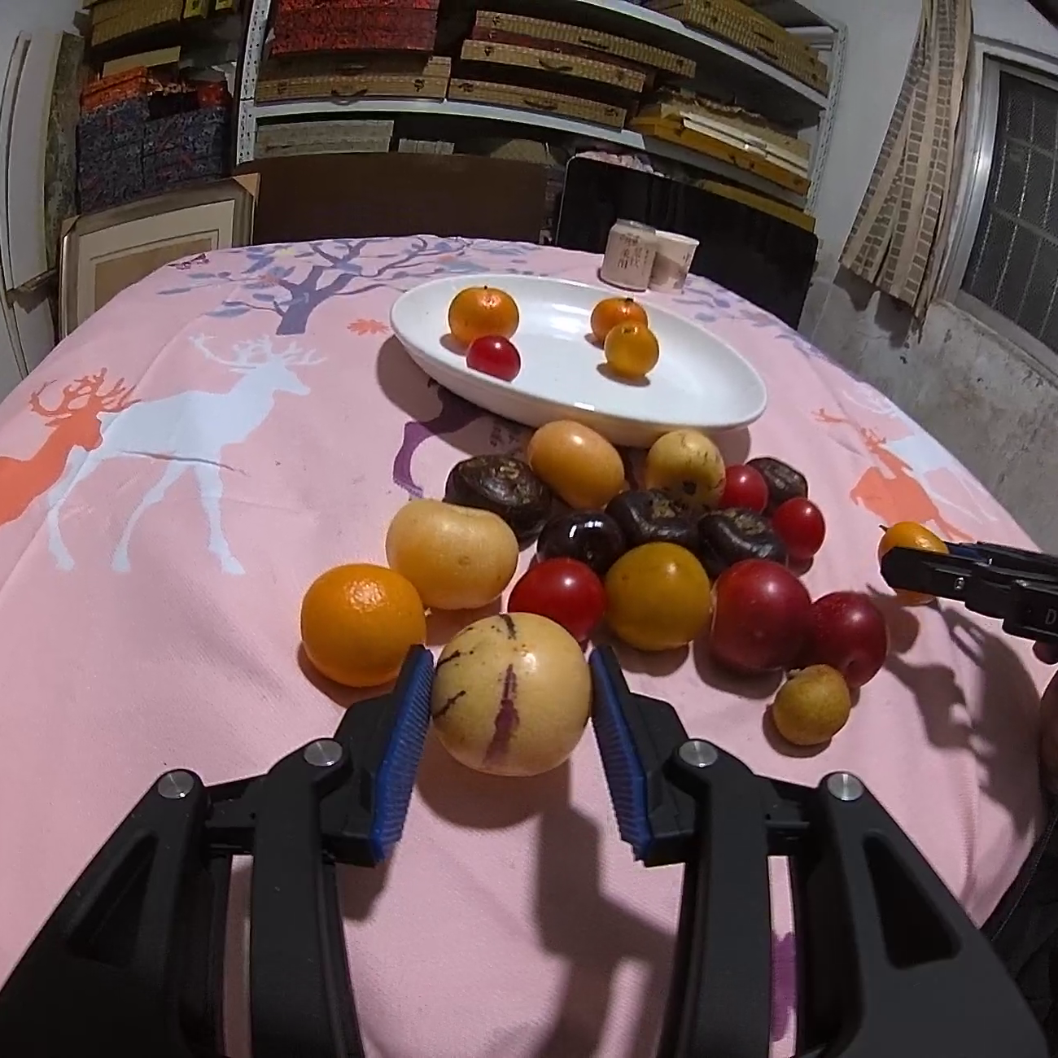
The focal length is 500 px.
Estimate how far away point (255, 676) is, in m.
0.134
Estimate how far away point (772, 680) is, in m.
0.164
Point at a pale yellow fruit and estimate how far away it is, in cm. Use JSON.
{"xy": [513, 688], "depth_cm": 10.2}
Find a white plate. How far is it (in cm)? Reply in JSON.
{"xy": [703, 387], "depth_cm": 34.4}
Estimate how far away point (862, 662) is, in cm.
14.7
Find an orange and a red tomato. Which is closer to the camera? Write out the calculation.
Orange: at (360, 615), depth ≈ 13.0 cm
Red tomato: at (558, 589), depth ≈ 15.4 cm
Depths: 13.0 < 15.4
Closer: orange
